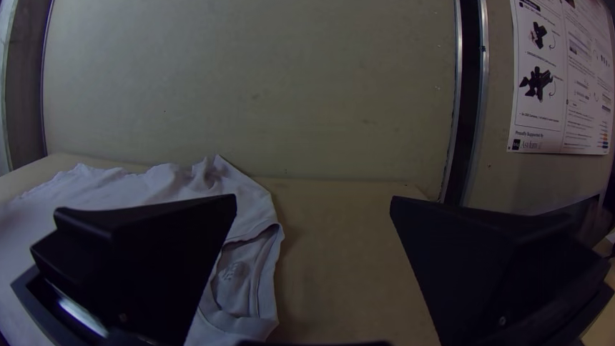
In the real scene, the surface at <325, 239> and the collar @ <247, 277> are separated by 130 millimetres, point to point.
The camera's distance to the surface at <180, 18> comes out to 471 millimetres.
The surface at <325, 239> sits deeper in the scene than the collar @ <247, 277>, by 86 millimetres.
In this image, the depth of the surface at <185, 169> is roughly 575 millimetres.
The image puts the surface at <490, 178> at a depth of 578 millimetres.
